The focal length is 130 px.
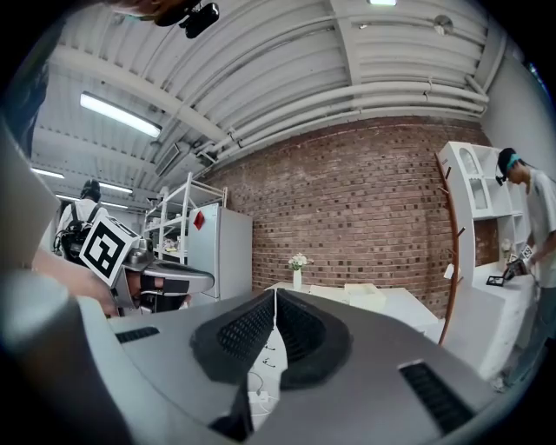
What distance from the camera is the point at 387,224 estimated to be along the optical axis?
950mm

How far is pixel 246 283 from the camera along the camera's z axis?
4.446ft

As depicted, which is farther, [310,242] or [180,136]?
[180,136]

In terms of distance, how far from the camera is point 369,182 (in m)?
1.056

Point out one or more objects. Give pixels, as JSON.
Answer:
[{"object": "desk", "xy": [408, 304]}]

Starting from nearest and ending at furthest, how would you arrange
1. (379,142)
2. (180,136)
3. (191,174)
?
(379,142) → (191,174) → (180,136)

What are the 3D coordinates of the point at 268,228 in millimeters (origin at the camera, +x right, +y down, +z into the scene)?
(-108, 56, 1504)

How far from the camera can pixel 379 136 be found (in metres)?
1.027

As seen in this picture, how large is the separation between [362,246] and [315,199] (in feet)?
2.065

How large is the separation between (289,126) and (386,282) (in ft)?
6.222

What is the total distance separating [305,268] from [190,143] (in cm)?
265.0

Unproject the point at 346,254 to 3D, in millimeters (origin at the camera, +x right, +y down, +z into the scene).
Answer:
(620, 279, 1087)

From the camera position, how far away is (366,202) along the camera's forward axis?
105.8 centimetres

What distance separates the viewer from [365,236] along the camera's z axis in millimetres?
1029

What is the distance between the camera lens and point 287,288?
1142 millimetres

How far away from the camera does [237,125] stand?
1657mm

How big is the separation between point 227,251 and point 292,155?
1.311 meters

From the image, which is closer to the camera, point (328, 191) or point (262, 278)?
point (328, 191)
